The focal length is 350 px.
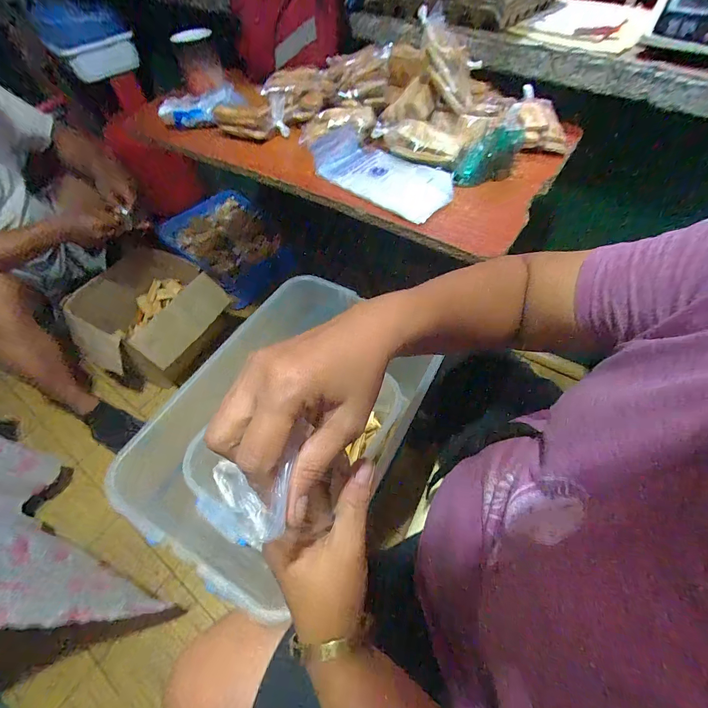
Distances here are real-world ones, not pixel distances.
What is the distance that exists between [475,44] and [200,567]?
2.915 feet

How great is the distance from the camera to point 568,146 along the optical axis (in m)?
0.56

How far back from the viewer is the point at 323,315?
700 millimetres

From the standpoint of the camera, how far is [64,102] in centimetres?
134.6

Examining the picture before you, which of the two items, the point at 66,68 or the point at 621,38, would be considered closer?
the point at 621,38

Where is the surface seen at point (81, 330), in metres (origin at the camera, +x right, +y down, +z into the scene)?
(-0.742, -0.063, 0.951)

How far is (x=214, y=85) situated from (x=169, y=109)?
0.18m

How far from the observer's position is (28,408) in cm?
109.2

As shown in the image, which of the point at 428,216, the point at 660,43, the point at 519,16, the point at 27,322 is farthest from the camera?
the point at 27,322

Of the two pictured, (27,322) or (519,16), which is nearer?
(519,16)

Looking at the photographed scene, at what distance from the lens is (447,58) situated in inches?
19.37

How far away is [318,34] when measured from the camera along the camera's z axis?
2.429ft

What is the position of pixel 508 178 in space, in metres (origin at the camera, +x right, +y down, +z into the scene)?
(0.234, -0.267, 0.530)

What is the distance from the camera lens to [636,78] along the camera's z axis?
53.1 cm

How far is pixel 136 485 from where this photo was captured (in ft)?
2.33

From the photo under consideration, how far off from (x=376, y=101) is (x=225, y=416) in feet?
1.95

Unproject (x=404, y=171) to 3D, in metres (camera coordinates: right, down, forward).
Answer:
(0.073, -0.264, 0.504)

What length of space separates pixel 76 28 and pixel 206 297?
972 mm

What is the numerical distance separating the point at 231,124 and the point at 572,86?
56.1 centimetres

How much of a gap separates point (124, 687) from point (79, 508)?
436 millimetres

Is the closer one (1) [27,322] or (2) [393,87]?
(2) [393,87]

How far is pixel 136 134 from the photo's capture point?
1457 millimetres

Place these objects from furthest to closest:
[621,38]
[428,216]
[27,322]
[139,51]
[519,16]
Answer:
[139,51] > [27,322] > [519,16] > [621,38] > [428,216]
